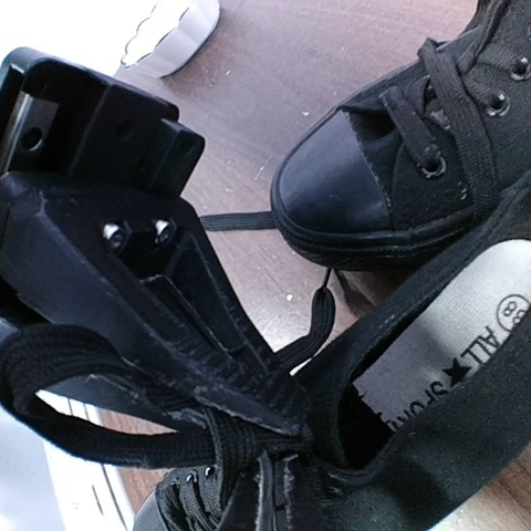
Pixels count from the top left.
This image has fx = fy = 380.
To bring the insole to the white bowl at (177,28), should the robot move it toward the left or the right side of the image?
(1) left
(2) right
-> 1
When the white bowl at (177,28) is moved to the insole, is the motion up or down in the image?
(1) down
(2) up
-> 1
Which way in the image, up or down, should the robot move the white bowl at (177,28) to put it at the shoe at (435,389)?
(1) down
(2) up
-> 1
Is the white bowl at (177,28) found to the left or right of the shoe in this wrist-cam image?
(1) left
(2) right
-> 1
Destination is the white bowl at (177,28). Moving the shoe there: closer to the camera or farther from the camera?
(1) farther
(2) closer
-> 1
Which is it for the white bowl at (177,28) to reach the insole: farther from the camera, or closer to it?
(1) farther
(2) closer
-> 2
